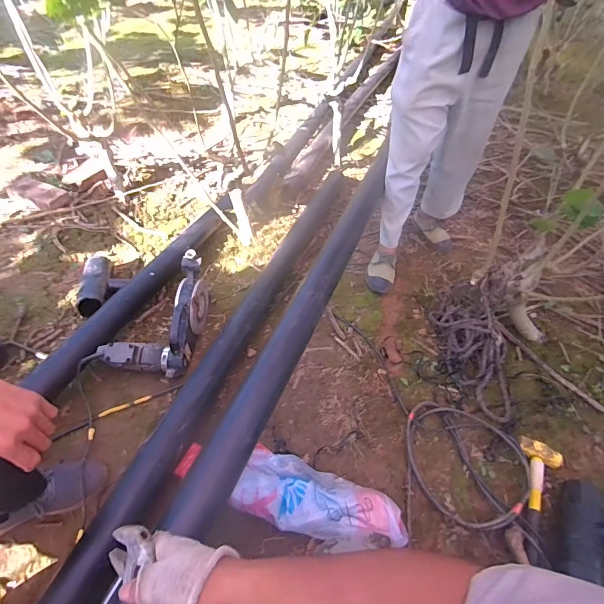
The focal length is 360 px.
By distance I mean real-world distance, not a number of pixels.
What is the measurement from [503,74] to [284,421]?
1202 millimetres

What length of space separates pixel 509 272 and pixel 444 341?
318 mm

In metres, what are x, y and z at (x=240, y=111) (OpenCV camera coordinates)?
(-0.381, -1.171, 2.224)

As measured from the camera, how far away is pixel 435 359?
119.1 centimetres

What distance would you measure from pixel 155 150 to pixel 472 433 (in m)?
1.974

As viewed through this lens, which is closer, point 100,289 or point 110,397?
point 110,397

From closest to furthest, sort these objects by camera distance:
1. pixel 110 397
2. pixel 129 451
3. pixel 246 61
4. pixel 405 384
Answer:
pixel 129 451 → pixel 110 397 → pixel 405 384 → pixel 246 61

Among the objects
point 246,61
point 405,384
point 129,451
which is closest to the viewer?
point 129,451

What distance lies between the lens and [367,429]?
3.345 feet

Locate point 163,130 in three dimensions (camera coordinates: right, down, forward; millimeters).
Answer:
(-800, -991, 2092)

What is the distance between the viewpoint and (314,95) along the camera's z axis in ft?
8.536

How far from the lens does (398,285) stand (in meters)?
1.364

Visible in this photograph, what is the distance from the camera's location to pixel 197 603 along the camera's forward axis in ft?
1.109

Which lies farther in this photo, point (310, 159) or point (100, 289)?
point (310, 159)

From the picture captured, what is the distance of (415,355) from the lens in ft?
3.866

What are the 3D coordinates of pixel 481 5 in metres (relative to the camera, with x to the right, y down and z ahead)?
(0.460, -0.758, 0.925)

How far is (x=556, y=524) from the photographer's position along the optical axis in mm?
923

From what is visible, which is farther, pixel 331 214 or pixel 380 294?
pixel 331 214

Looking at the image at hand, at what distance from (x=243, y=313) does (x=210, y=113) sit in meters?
1.669

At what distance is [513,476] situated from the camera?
102.7 centimetres

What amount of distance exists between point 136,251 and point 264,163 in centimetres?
79.2

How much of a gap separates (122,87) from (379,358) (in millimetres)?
2170

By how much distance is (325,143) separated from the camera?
195.2cm
